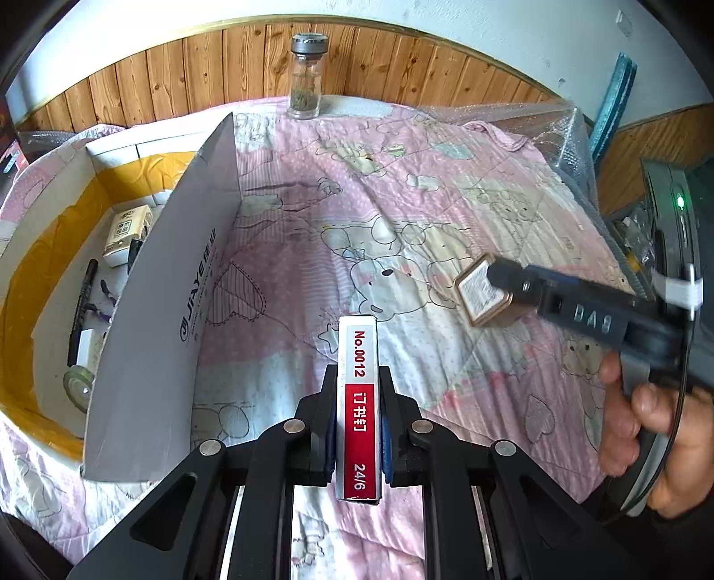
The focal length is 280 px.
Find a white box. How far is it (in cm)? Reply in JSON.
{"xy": [358, 466], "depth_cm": 7.9}
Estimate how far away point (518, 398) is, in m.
0.23
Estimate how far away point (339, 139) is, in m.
0.42
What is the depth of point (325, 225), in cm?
30.0
